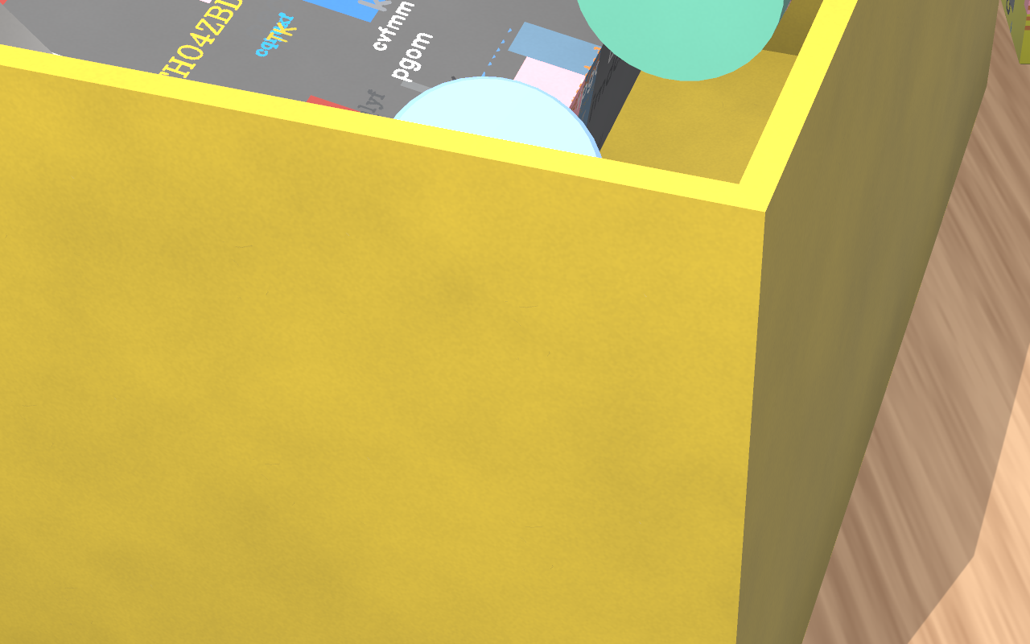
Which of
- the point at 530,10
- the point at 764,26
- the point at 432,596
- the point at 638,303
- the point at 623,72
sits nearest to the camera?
the point at 638,303

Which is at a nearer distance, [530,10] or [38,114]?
[38,114]

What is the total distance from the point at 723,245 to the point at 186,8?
0.216m

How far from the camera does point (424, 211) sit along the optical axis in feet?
1.106

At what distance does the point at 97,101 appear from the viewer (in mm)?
346

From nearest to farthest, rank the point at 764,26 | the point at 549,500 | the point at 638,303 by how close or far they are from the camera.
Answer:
1. the point at 638,303
2. the point at 549,500
3. the point at 764,26

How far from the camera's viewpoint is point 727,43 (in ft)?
1.571

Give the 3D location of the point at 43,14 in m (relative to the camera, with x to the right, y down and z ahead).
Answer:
(-0.108, -0.071, 0.490)

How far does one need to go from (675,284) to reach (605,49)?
0.194m

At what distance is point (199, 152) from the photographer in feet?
1.135

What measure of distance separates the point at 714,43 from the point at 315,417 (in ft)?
0.502

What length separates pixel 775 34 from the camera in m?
0.646

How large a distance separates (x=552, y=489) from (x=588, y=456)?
0.038ft

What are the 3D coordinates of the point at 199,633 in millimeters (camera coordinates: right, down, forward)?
(-64, 63, 429)

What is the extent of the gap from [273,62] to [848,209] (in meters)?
0.152

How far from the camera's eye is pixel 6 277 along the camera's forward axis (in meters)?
0.381

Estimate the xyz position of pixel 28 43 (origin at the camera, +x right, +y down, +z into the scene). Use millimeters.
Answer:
(-96, -55, 423)

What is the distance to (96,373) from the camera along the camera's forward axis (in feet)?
1.277

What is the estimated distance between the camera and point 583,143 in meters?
0.419

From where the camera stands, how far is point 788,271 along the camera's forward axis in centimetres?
34.7

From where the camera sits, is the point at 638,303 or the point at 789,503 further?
the point at 789,503

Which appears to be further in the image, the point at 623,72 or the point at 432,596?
the point at 623,72

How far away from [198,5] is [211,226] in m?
0.157
